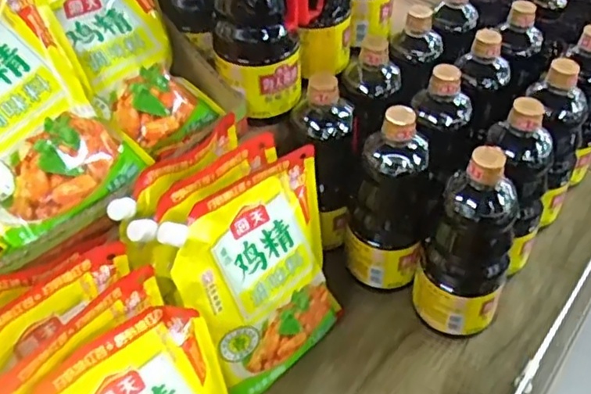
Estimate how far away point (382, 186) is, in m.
0.681
